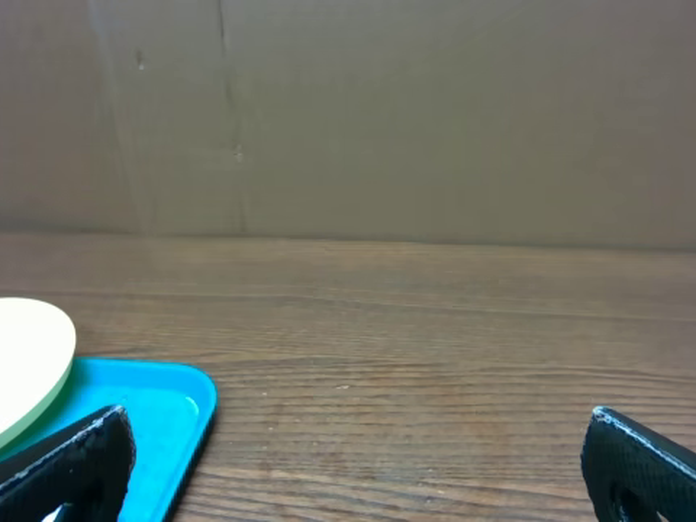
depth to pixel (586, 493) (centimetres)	28
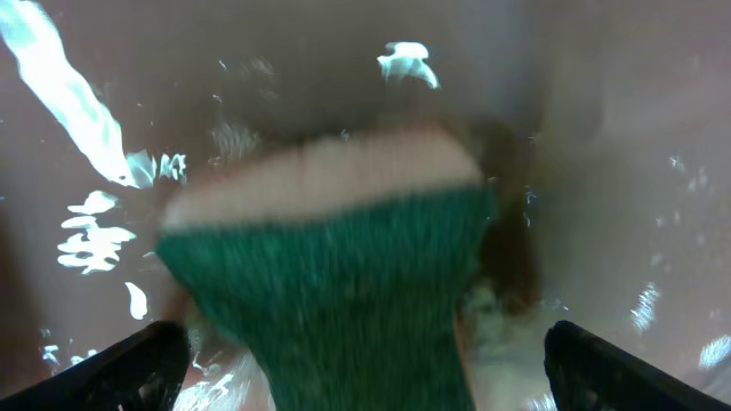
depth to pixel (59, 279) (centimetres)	8
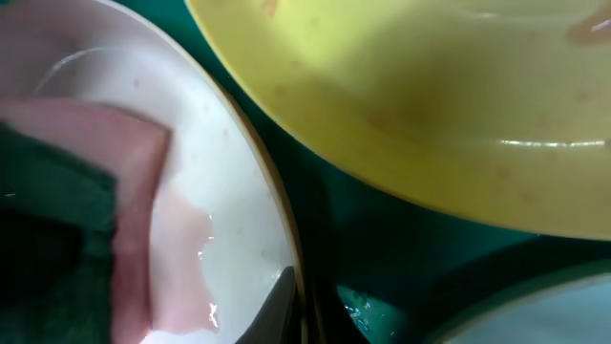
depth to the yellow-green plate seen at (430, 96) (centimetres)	8
